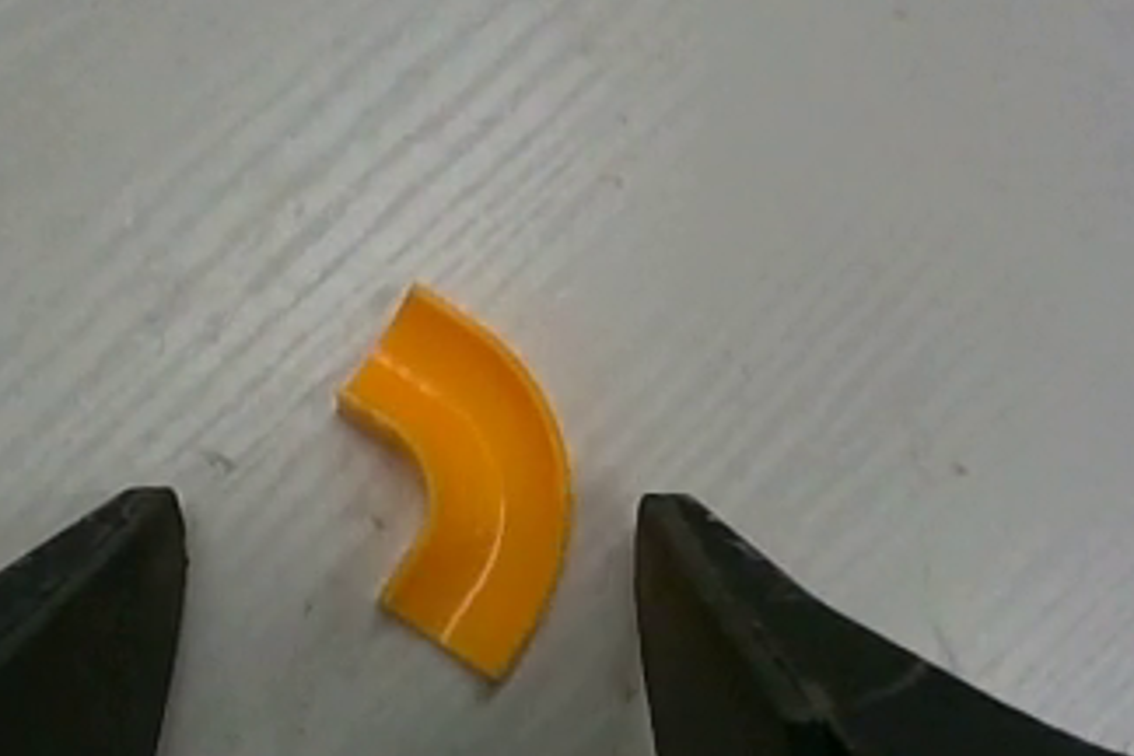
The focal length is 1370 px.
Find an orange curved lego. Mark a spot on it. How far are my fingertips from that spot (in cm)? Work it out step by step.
Where the fingertips would meet: pixel (426, 522), depth ≈ 14.9 cm
Orange curved lego: pixel (439, 390), depth ≈ 15.5 cm
Forward = object depth - fingertip depth = 15.5 - 14.9 = 0.6 cm
Right of the fingertips ≈ 0.1 cm
Down from the fingertips ≈ -1.4 cm
Total distance = √(forward² + right² + down²) = √(0.6² + 0.1² + (-1.4)²) = 1.5 cm
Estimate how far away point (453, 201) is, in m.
0.165
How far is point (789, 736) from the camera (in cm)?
8.5
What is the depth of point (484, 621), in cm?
15.2
